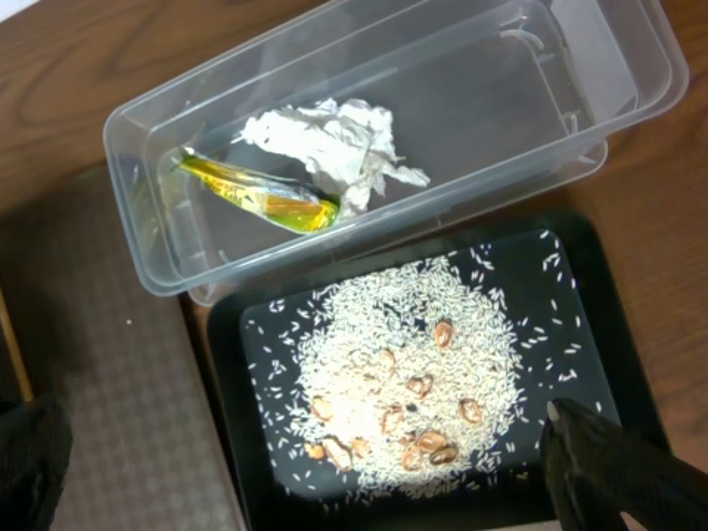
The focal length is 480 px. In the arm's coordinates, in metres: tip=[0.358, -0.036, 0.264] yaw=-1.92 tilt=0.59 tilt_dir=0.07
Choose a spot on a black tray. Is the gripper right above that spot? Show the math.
Black tray: pixel (282, 506)
Where the gripper would land: (396, 347)
Error right in the picture: about -0.089 m
Error up in the picture: about -0.125 m
Picture right, in the arm's axes = (cos(yaw), sin(yaw)) = (cos(-1.92), sin(-1.92)) = (-0.342, -0.940)
Picture up, in the arm's axes = (-sin(yaw), cos(yaw)) = (0.940, -0.342)
Move = error right * picture right + error up * picture up = -0.089 * (-0.342, -0.940) + (-0.125) * (0.940, -0.342) = (-0.087, 0.126) m
New position = tip + move = (0.358, -0.036) + (-0.087, 0.126) = (0.271, 0.090) m
Distance to move = sqrt((-0.087)^2 + 0.126^2) = 0.153 m
Lined up (within 0.02 m)? 0.153 >= 0.02, so no
